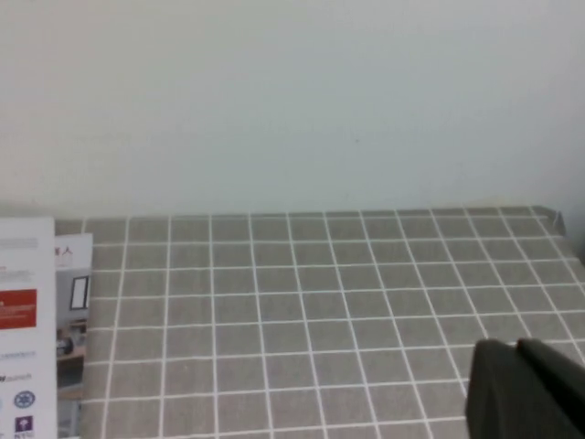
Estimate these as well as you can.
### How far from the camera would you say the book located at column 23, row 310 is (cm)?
roughly 53.8 centimeters

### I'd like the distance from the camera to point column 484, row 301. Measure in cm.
roughly 62.7 centimeters

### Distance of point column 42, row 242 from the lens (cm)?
roughly 60.6 centimeters

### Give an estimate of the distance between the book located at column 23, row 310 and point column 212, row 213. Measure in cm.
roughly 24.0 centimeters

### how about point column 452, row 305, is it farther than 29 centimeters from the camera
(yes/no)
yes

